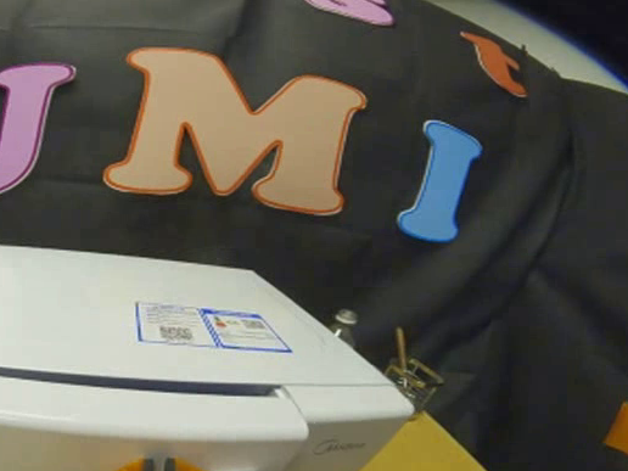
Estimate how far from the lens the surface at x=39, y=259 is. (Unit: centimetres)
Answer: roughly 26 cm
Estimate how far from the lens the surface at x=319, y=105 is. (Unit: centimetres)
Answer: roughly 61 cm
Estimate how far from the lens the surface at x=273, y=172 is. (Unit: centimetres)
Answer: roughly 60 cm
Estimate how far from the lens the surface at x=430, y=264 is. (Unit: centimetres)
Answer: roughly 78 cm
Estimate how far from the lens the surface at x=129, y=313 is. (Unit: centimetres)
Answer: roughly 20 cm
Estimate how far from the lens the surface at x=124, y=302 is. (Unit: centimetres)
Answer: roughly 22 cm
